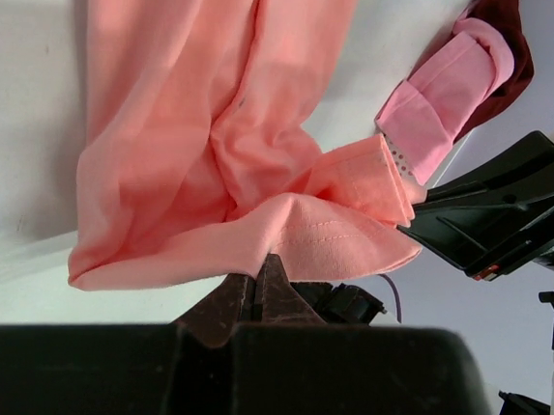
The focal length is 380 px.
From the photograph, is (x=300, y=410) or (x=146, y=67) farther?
(x=146, y=67)

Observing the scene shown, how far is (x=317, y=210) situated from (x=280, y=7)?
0.380 ft

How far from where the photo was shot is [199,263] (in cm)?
14.0

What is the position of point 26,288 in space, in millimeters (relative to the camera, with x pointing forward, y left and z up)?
(194, 131, -42)

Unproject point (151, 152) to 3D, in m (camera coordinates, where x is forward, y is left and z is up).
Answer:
(0.183, 0.060, 0.027)

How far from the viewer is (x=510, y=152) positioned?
272 millimetres

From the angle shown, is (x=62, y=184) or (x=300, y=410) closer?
(x=300, y=410)

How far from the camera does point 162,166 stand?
19.1cm

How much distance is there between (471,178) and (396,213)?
11.5 cm

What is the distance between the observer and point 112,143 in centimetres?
16.0

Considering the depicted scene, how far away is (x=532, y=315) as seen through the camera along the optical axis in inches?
27.52

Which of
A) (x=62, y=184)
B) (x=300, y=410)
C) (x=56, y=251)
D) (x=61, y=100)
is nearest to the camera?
(x=300, y=410)

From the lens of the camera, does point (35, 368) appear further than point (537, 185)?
No

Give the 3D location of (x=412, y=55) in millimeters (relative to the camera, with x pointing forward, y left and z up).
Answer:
(461, -163, 183)

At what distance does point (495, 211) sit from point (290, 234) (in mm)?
185

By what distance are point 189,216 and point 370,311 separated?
42.2 centimetres

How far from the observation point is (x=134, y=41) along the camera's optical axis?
15.4 centimetres

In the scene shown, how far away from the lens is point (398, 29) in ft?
1.253

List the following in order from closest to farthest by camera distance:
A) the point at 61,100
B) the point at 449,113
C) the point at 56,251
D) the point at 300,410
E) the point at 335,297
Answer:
1. the point at 300,410
2. the point at 61,100
3. the point at 56,251
4. the point at 449,113
5. the point at 335,297

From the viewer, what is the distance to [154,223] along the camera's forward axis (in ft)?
0.671

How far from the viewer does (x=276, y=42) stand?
218 mm

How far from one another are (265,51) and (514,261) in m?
0.228

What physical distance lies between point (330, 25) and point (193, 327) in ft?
0.759
